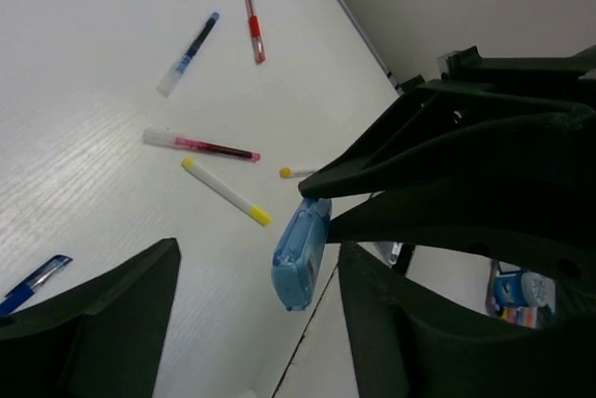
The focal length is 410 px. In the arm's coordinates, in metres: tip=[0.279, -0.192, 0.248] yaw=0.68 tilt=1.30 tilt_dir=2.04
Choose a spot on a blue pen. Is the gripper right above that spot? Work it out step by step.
Blue pen: pixel (178, 68)
Going straight down, the gripper lands at: (85, 306)
Error right in the picture ≈ 0.056 m
Error up in the picture ≈ 0.255 m
Picture right, in the arm's axes = (cos(yaw), sin(yaw)) = (cos(0.68), sin(0.68)) = (0.778, 0.629)
Picture up, in the arm's axes = (-sin(yaw), cos(yaw)) = (-0.629, 0.778)
Move = error right · picture right + error up · picture up = 0.056 · (0.778, 0.629) + 0.255 · (-0.629, 0.778) = (-0.117, 0.234) m
Goal = tip + move = (0.279, -0.192) + (-0.117, 0.234) = (0.162, 0.042) m
Distance to move = √((-0.117)² + 0.234²) = 0.262 m
Lined up (within 0.02 m)? 0.262 ≥ 0.02, so no
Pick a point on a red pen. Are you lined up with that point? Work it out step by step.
Red pen: pixel (256, 37)
Going straight down, the gripper lands at: (85, 306)
Error right in the picture ≈ 0.157 m
Error up in the picture ≈ 0.353 m
Picture right, in the arm's axes = (cos(yaw), sin(yaw)) = (cos(0.68), sin(0.68)) = (0.778, 0.629)
Picture up, in the arm's axes = (-sin(yaw), cos(yaw)) = (-0.629, 0.778)
Move = error right · picture right + error up · picture up = 0.157 · (0.778, 0.629) + 0.353 · (-0.629, 0.778) = (-0.100, 0.373) m
Goal = tip + move = (0.279, -0.192) + (-0.100, 0.373) = (0.179, 0.181) m
Distance to move = √((-0.100)² + 0.373²) = 0.386 m
Lined up (within 0.02 m)? 0.386 ≥ 0.02, so no
